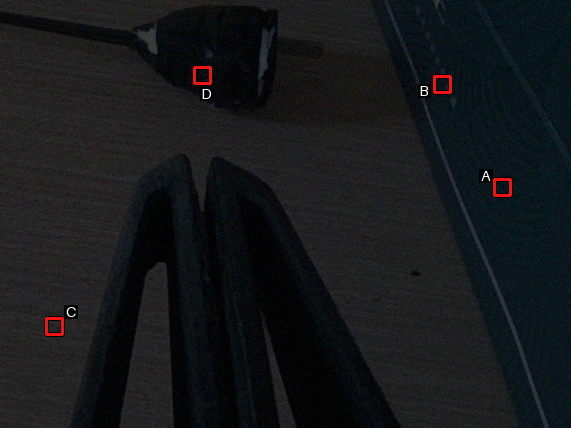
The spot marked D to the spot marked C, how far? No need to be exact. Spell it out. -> eight centimetres
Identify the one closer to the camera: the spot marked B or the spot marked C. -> the spot marked C
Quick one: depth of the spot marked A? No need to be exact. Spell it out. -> twenty-four centimetres
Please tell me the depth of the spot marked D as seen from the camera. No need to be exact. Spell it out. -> twenty-six centimetres
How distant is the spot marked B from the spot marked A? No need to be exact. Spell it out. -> four centimetres
